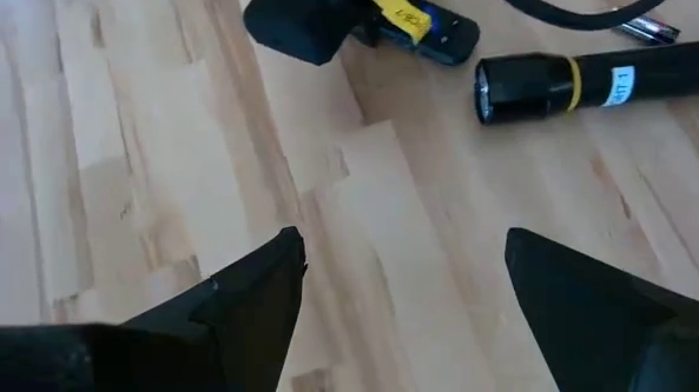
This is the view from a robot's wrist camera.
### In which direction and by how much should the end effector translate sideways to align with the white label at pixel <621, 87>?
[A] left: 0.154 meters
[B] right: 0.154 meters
[B]

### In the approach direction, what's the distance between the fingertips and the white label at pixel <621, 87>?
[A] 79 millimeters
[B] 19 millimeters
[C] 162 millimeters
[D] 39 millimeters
[C]

